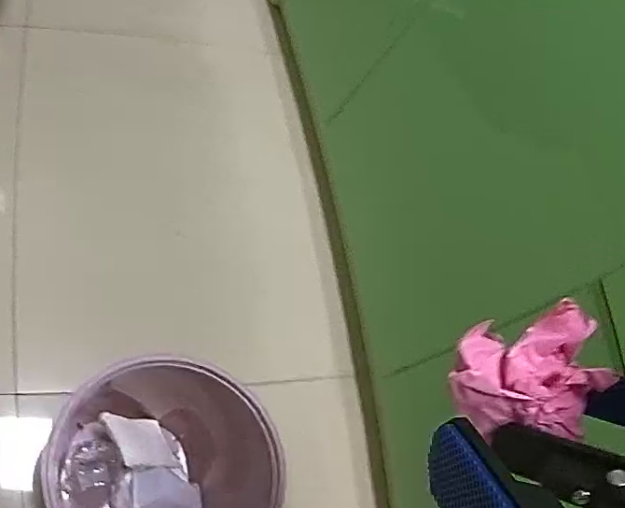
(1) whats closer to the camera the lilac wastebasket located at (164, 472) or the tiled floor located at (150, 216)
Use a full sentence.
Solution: When the lilac wastebasket located at (164, 472) and the tiled floor located at (150, 216) are compared by distance to the camera, the closer is the lilac wastebasket.
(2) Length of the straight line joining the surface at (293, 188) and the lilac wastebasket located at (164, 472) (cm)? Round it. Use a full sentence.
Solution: The distance of the surface at (293, 188) from the lilac wastebasket located at (164, 472) is about 49 centimeters.
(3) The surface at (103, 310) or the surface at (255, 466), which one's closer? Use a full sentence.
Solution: Measured from the camera, the closer of the surface at (255, 466) and the surface at (103, 310) is the surface at (255, 466).
